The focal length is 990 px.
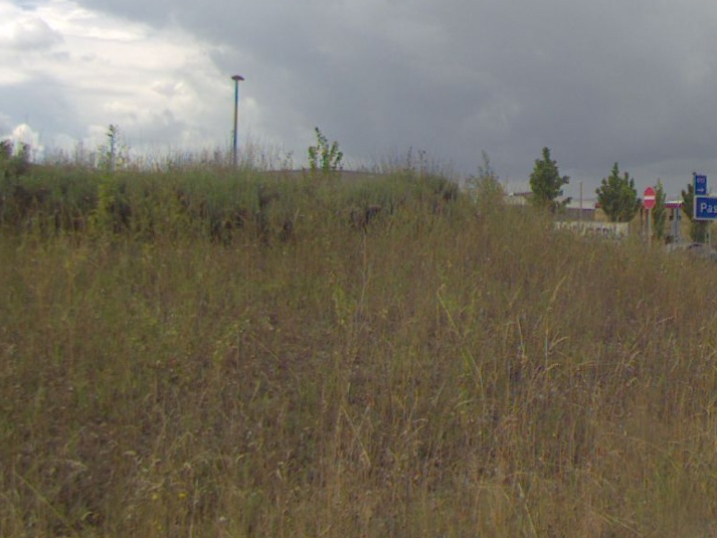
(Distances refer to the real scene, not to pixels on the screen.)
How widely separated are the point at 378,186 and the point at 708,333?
4751 mm

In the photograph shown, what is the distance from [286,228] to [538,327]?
3331mm

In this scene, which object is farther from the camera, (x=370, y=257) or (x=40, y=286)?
(x=370, y=257)

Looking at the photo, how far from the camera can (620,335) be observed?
22.5ft

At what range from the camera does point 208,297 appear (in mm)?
6987

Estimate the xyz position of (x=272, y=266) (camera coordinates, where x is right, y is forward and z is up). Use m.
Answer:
(-0.69, 8.68, 0.02)

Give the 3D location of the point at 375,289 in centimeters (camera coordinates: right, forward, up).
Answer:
(16, 804, -16)

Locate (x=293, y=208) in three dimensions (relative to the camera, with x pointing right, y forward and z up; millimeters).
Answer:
(-607, 9954, 572)

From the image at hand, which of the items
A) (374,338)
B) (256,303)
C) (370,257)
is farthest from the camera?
(370,257)

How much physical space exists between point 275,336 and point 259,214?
11.0 ft

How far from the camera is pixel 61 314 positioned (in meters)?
6.56

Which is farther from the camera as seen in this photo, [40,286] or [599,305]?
[599,305]

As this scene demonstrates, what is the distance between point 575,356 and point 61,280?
3.48 meters

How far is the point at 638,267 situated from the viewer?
34.7ft

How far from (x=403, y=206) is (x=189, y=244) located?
267cm

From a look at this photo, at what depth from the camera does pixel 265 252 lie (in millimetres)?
9247

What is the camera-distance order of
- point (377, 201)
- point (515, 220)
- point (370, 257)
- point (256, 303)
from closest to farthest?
point (256, 303)
point (370, 257)
point (515, 220)
point (377, 201)

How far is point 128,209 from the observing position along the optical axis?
9.07 metres

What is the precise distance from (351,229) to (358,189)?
2.13 m

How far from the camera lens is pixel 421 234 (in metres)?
9.94

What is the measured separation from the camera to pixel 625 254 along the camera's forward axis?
35.3 ft

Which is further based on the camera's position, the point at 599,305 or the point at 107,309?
the point at 599,305

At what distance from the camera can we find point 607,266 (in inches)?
371
